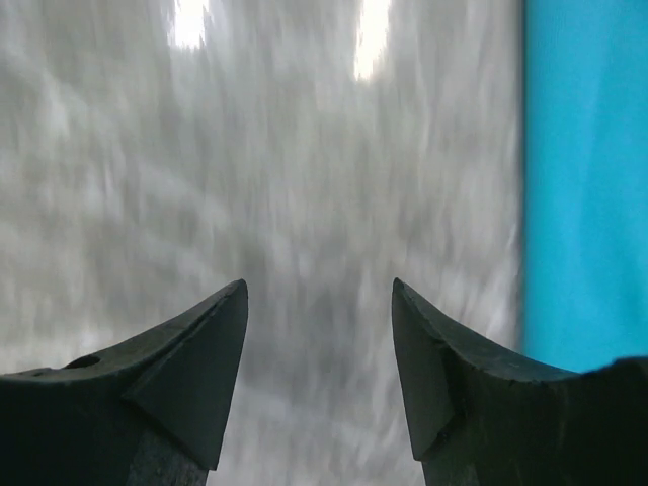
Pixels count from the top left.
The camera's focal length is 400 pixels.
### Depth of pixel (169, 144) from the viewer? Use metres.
0.167m.

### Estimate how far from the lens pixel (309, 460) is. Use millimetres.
230mm.

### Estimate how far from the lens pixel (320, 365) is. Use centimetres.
20.8cm.

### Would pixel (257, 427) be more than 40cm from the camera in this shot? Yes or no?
No.

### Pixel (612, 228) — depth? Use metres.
0.188m.

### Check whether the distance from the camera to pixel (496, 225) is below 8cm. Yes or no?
No.

